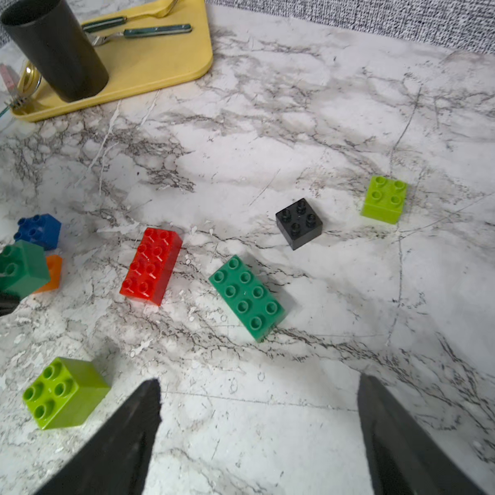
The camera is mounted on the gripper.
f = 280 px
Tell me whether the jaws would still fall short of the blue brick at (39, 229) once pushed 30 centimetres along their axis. No.
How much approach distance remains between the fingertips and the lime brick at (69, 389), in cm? 6.7 centimetres.
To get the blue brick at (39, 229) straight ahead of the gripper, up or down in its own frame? Down.
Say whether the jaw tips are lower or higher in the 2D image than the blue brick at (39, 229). Lower.
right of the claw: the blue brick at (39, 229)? No.
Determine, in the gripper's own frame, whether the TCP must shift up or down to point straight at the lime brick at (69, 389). Down.
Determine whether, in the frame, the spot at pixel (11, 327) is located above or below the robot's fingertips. Above.
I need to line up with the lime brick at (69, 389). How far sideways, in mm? Left by 132 millimetres.
